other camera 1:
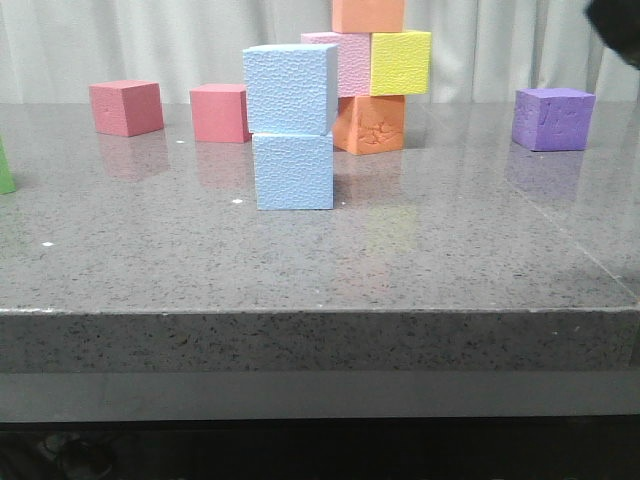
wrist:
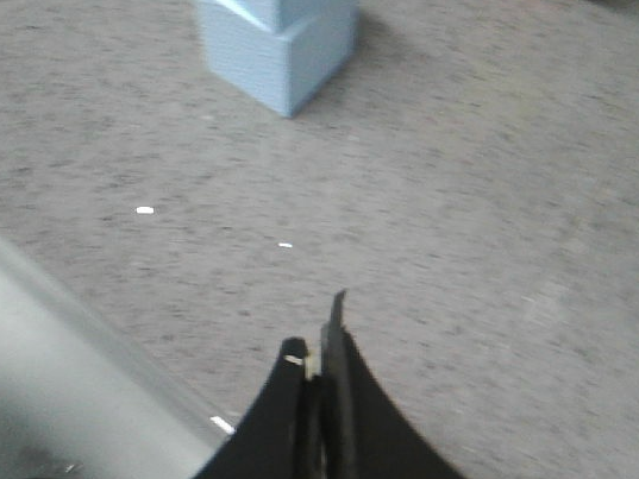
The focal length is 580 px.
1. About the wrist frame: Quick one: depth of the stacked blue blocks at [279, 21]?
26.1 centimeters.
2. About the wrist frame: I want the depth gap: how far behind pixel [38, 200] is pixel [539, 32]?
6.1 centimeters.
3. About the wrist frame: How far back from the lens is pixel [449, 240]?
29.0 centimeters.
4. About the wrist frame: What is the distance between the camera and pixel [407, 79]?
33.4 centimeters.
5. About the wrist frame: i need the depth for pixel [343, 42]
32.1 centimeters.
